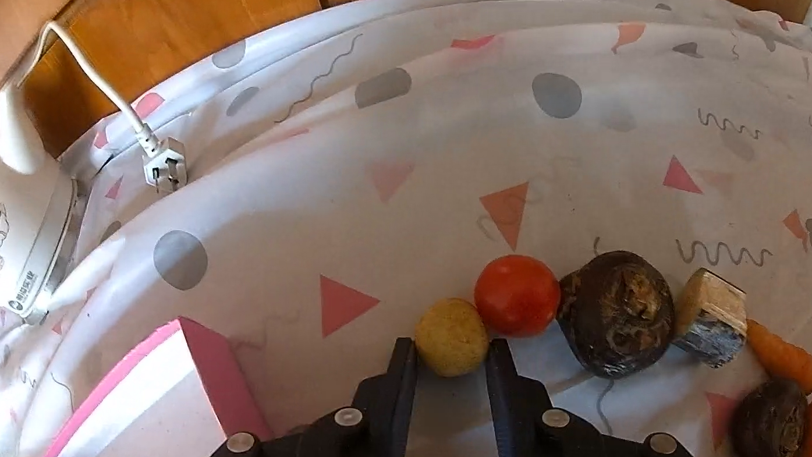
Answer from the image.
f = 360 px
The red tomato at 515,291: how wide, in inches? 1.2 in
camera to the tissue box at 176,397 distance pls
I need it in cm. 11.5 cm
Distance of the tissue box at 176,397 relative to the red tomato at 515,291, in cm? 15.1 cm
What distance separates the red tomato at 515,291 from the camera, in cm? 11.6 cm
